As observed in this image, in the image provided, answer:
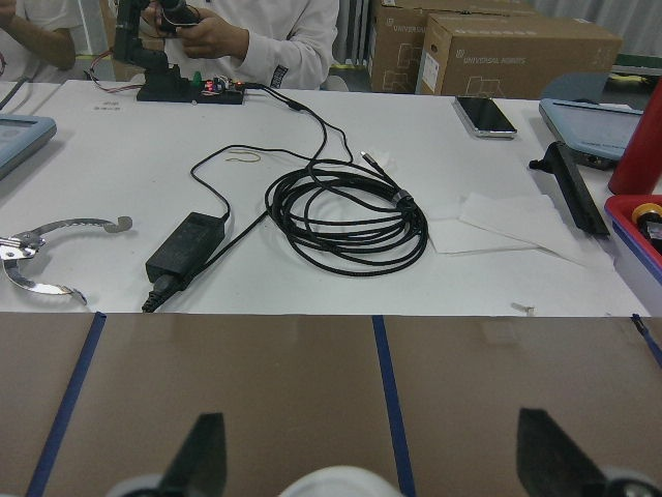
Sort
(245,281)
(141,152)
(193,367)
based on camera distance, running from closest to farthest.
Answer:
(193,367) < (245,281) < (141,152)

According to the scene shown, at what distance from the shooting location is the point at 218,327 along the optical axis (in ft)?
1.340

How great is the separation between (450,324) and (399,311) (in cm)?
11.9

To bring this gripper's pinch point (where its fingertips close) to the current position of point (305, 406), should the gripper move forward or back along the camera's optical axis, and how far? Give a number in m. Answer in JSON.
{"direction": "forward", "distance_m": 0.198}

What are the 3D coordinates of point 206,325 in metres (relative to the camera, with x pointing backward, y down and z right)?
(-0.410, 0.066, -0.108)

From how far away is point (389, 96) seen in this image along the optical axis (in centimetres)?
99.3

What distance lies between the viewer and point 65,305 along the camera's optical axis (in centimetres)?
51.1

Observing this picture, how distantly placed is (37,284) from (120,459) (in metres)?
0.285

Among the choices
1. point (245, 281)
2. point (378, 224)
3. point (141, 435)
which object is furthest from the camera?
point (378, 224)

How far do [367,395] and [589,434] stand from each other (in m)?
0.166

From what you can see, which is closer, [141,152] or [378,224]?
[378,224]

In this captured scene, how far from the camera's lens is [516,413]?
365mm

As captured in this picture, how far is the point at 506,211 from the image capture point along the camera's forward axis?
698 mm

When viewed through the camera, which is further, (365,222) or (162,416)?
(365,222)

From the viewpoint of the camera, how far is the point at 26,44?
1171mm

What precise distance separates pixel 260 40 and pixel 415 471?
1071 mm

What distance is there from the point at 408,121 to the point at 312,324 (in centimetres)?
60.3

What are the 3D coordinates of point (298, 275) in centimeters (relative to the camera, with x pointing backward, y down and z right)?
(-57.5, 3.3, -4.1)

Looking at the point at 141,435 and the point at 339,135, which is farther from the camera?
the point at 339,135

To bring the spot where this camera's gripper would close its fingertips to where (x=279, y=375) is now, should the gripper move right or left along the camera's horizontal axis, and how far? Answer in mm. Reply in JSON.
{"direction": "left", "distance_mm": 54}

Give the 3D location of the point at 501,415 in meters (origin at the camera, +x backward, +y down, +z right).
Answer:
(-0.363, 0.126, 0.127)

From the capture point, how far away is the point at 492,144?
862 millimetres

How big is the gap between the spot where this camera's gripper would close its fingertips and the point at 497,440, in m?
0.231

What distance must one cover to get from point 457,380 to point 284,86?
103.3 cm

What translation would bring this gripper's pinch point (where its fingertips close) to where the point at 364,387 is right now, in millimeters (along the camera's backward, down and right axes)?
(-214, 51, 13)

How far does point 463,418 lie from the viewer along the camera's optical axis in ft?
1.179

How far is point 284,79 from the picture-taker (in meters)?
1.232
